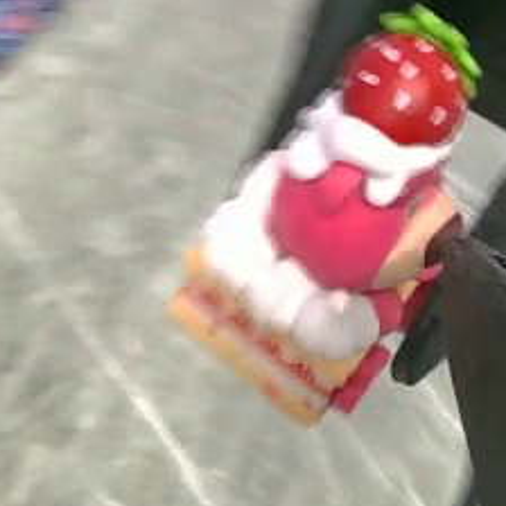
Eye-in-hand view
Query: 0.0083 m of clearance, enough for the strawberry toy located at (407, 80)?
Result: no
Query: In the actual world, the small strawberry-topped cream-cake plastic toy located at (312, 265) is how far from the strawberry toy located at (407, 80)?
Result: I get 0.036 m.
